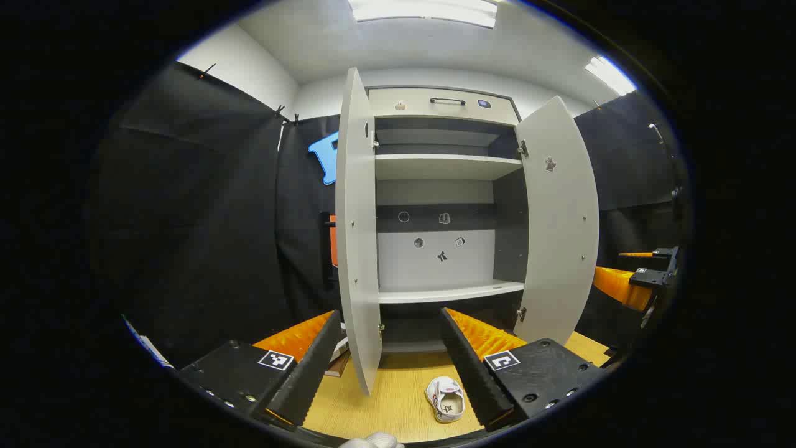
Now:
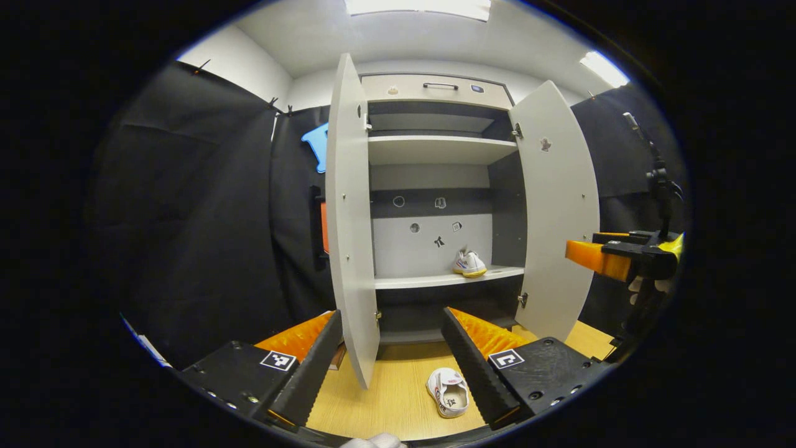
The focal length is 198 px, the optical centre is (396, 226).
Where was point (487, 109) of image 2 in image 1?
[494, 125]
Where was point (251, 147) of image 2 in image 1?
[258, 156]
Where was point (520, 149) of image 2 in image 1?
[524, 167]
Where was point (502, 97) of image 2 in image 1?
[508, 112]
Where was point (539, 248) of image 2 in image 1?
[539, 265]
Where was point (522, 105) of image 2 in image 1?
[529, 121]
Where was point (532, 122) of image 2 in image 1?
[537, 140]
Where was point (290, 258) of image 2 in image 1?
[295, 267]
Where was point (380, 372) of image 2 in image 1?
[381, 380]
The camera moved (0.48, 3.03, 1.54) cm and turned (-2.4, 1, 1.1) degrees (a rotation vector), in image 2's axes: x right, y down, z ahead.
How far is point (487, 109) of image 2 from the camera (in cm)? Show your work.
Same point in image 1: (494, 125)
Lens distortion: too large to triangulate
Depth by eye: about 48.0 cm
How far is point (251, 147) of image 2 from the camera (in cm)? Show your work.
Same point in image 1: (258, 156)
Lens distortion: too large to triangulate
Depth by eye: about 67.9 cm
